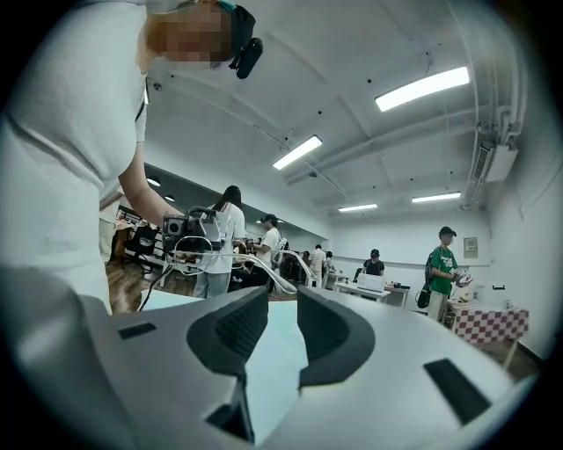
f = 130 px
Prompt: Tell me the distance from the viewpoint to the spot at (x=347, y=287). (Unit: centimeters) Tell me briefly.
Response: The spot at (x=347, y=287) appears at a camera distance of 200cm.

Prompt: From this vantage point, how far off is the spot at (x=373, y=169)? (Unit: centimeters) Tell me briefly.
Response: The camera sees the spot at (x=373, y=169) at a depth of 292cm.

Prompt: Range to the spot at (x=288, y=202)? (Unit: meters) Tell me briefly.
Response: The spot at (x=288, y=202) lies at roughly 4.68m from the camera.

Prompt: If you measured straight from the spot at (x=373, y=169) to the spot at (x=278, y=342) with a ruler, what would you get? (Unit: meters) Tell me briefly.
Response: The actual distance between the spot at (x=373, y=169) and the spot at (x=278, y=342) is close to 3.96m.

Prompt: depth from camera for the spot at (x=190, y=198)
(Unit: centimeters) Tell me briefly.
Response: The spot at (x=190, y=198) lies at roughly 400cm from the camera.

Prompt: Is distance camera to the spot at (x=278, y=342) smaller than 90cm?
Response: Yes.

